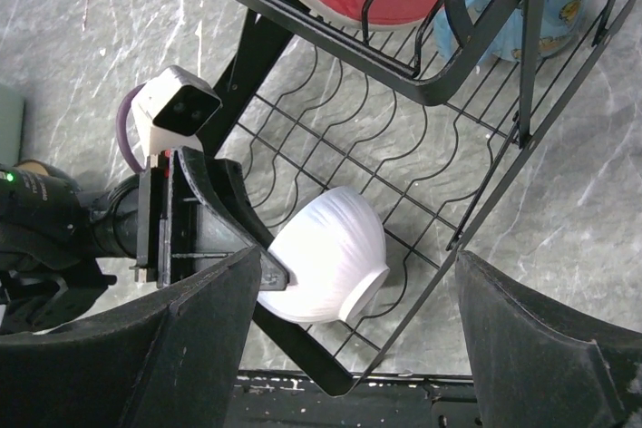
**Width across the white bowl at (327, 246), please.**
approx. 4.2 inches

**How far does the white bowl at (327, 246) lie from the point of view of this shot?**
approx. 11.0 inches

**Checking: how far is the blue mug from my camera right now?**
approx. 11.4 inches

